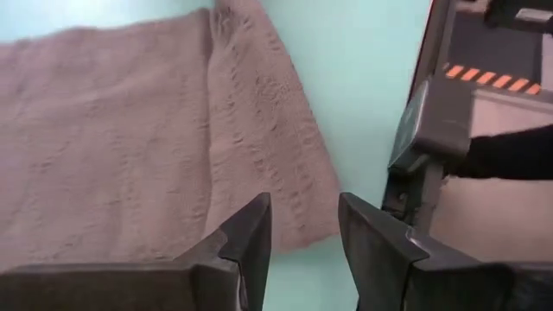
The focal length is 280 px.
Question: How much more must the gripper move forward for its fingers to be level with the cloth at 158,125, in cm? Round it.
Answer: 12

Question: From the jaws, how far left or right is the cloth at 158,125, in cm? Round it. Use signs: + is left.
Answer: +11

